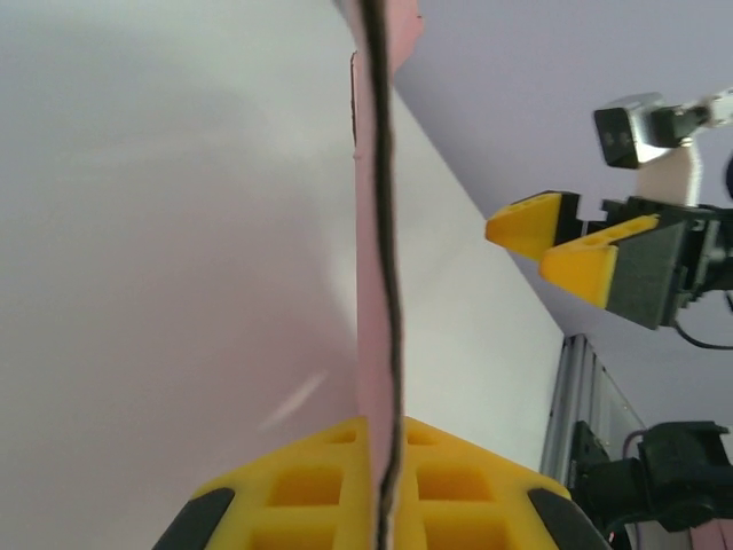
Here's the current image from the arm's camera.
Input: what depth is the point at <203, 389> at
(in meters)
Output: 0.254 meters
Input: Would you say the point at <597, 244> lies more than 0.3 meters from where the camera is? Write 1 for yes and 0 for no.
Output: 0
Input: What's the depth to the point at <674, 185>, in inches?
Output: 9.6 inches
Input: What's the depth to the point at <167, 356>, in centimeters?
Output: 24.8 centimeters
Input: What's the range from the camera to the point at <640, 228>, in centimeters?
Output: 21.9 centimeters
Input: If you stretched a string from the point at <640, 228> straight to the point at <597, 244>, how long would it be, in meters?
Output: 0.025 meters
